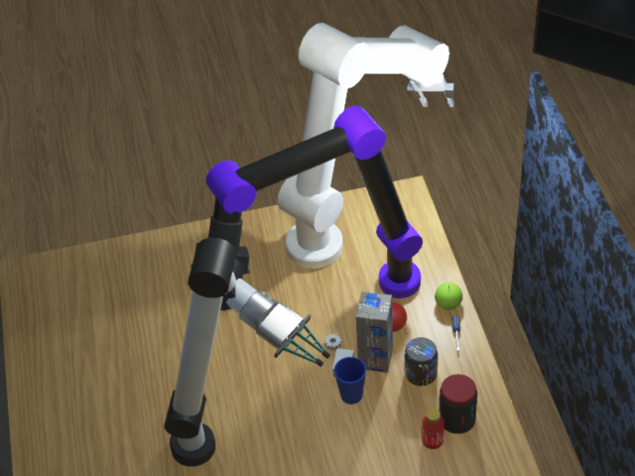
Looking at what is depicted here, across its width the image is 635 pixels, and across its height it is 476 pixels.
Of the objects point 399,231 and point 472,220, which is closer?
point 399,231

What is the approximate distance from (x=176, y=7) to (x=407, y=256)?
2.245 meters

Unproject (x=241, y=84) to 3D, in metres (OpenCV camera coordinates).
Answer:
(-0.272, -0.549, 4.524)

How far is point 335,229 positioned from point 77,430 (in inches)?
31.68

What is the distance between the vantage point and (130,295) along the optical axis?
10.164 feet

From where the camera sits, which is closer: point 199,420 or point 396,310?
point 199,420

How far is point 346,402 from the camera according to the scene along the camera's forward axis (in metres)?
2.844

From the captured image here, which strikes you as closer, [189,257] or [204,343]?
[204,343]

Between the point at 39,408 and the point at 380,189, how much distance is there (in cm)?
92.8

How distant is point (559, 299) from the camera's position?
10.827 ft

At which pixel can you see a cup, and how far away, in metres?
(350, 379), 2.861 metres

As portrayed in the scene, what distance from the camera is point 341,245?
3.136 m

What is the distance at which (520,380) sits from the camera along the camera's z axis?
360.8 cm

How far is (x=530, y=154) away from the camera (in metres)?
3.291

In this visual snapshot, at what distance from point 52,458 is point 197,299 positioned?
0.690 metres

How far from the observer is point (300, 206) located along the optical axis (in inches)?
117.84

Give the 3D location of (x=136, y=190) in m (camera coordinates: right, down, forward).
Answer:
(-0.601, -0.157, 4.199)

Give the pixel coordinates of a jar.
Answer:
(458,404)

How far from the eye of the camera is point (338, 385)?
280.3 cm
